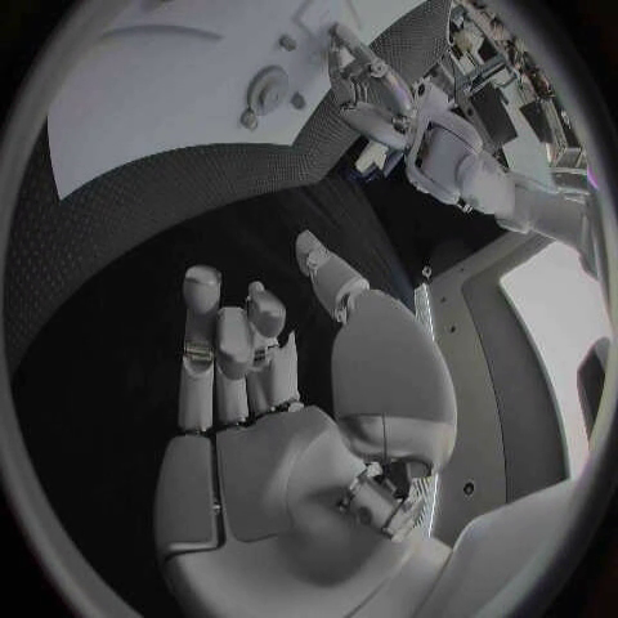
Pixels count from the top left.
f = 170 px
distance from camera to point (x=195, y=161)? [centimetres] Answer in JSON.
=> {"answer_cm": 17.4}
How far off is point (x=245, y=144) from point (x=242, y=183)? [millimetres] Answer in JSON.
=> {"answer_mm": 91}
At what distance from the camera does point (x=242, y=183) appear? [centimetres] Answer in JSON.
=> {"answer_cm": 30.8}
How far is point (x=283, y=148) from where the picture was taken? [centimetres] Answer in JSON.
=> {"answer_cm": 31.1}
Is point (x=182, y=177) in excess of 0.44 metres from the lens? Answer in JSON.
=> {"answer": false}
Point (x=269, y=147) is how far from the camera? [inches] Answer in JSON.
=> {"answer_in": 10.8}
